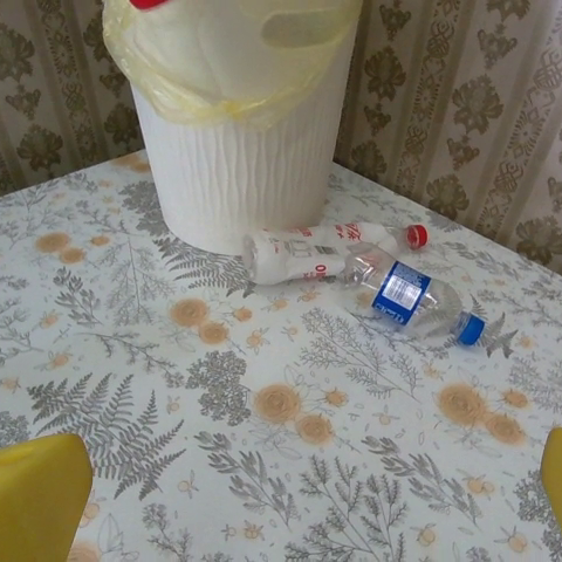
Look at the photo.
Which side border of the image, right or left, has more space between it and the bottle at (420, 305)? Answer: Left
Which way, right or left, should the robot turn its wrist to bring the bottle at (420, 305) to the middle of the picture? Answer: Right
